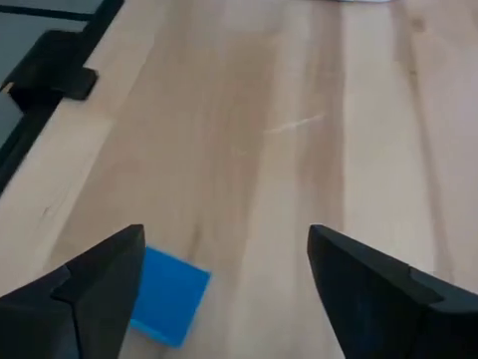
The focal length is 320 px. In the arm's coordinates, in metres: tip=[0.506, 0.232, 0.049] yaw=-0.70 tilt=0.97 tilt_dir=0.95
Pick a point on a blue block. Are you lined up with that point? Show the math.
Blue block: at (169, 297)
Spot straight below the gripper: (229, 281)
Error right in the picture ≈ -0.024 m
Error up in the picture ≈ -0.012 m
Picture right, in the arm's axes = (cos(yaw), sin(yaw)) = (cos(-0.70), sin(-0.70)) = (0.765, -0.644)
Picture up, in the arm's axes = (-sin(yaw), cos(yaw)) = (0.644, 0.765)
Move = error right × picture right + error up × picture up = -0.024 × (0.765, -0.644) + (-0.012) × (0.644, 0.765) = (-0.026, 0.006) m
Target = tip + move = (0.506, 0.232) + (-0.026, 0.006) = (0.480, 0.238) m
Length of the move = √((-0.026)² + 0.006²) = 0.027 m
Lined up (within 0.02 m)? 0.027 ≥ 0.02, so no
